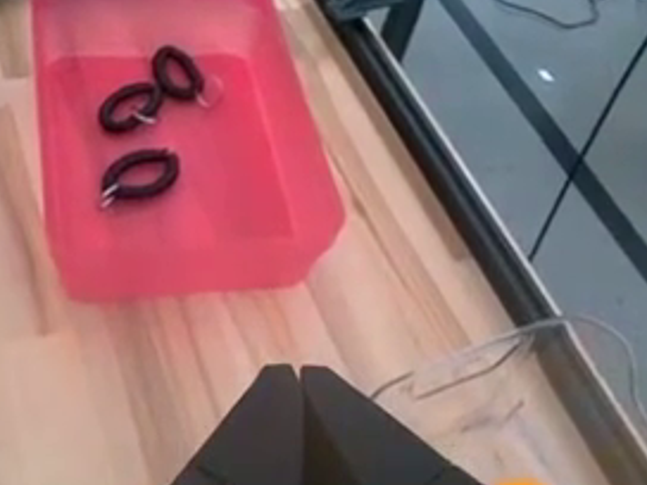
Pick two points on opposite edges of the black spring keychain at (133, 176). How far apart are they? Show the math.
Physical size ~ 5.6 cm
Opposite edges: (103, 183), (178, 167)
Size in pixels = sqrt((178 - 103)**2 + (183 - 167)**2) = 77 px
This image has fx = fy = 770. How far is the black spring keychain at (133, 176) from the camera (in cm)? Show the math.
Distance from the camera = focal length * physical size / size in pixels = 770 * 5.6 / 77 = 56.0 cm
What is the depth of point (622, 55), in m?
2.160
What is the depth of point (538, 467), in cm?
48.5
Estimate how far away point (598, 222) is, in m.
1.781
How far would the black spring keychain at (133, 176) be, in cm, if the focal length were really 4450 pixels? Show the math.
Distance from the camera = focal length * physical size / size in pixels = 4450 * 5.6 / 77 = 323.6 cm
